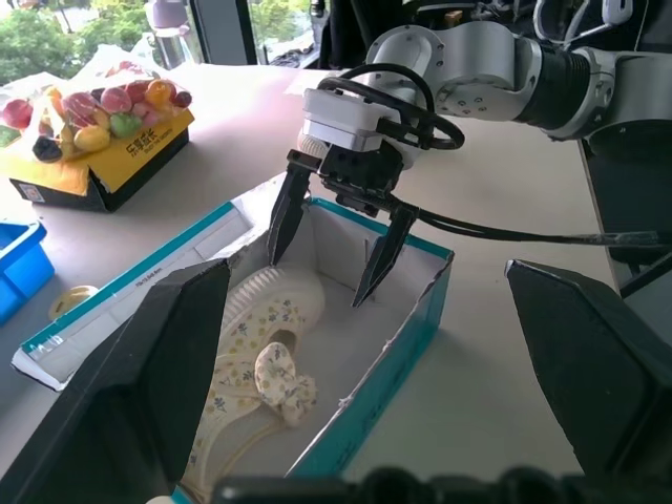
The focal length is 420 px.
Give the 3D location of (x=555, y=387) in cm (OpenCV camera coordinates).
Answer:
(4.4, 2.6, 8.1)

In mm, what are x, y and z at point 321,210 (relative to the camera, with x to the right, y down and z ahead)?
(-8, -33, 309)

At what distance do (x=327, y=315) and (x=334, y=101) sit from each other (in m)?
0.172

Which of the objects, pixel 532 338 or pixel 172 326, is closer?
pixel 172 326

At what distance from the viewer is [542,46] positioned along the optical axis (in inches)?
10.62

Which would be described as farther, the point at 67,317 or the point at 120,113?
the point at 120,113

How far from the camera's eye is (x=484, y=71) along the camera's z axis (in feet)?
0.858

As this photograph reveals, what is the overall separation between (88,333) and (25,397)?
0.261 feet

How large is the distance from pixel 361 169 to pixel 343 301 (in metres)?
0.119

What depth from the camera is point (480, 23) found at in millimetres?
268

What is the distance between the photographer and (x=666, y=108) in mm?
262

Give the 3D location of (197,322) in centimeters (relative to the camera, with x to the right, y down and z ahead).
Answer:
(-2.6, 1.3, 7.9)

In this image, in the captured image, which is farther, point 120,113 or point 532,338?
point 120,113

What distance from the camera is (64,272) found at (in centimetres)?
40.8

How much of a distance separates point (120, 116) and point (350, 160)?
1.089 ft

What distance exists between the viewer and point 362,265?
316 mm

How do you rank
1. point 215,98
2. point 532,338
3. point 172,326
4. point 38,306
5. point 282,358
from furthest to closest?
point 215,98
point 38,306
point 282,358
point 532,338
point 172,326

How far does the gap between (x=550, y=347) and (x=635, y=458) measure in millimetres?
24

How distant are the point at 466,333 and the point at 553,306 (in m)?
0.241

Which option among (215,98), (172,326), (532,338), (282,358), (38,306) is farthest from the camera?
(215,98)

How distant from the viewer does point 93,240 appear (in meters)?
0.443

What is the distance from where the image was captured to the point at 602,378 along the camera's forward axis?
0.068 metres

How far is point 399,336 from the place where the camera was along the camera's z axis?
233 millimetres
